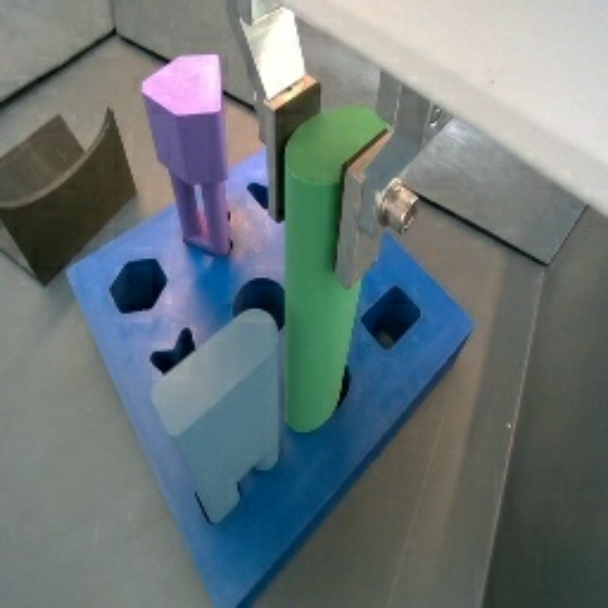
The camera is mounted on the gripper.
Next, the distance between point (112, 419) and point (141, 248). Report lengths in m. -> 0.105 metres
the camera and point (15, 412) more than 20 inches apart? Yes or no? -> No
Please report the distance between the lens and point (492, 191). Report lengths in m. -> 0.390 metres
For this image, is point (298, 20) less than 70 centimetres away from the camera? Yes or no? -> Yes
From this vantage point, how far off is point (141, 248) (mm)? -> 307 millimetres
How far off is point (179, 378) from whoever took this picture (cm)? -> 14.3 centimetres
